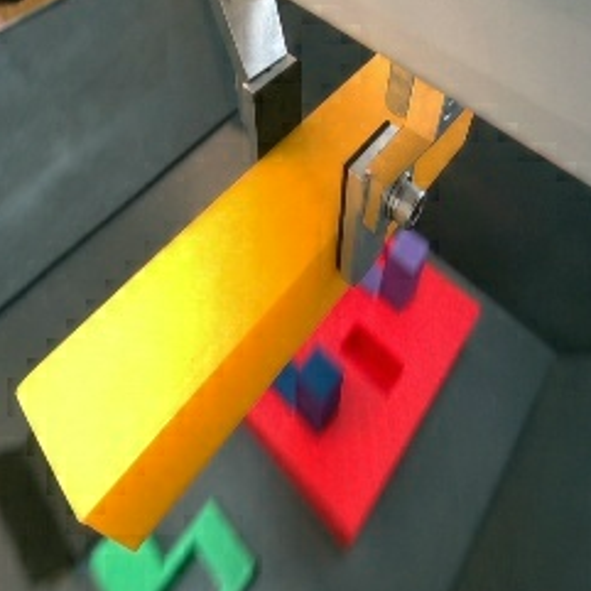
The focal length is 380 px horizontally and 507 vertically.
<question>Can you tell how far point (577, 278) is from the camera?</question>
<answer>I'd estimate 395 millimetres.</answer>
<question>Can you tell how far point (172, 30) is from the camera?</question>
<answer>I'd estimate 586 millimetres.</answer>
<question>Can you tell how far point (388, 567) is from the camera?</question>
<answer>I'd estimate 357 millimetres.</answer>
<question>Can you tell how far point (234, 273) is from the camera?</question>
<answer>I'd estimate 130 millimetres.</answer>
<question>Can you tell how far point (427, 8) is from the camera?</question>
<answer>I'd estimate 64 millimetres.</answer>
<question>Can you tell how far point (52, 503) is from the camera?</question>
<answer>I'd estimate 378 millimetres.</answer>
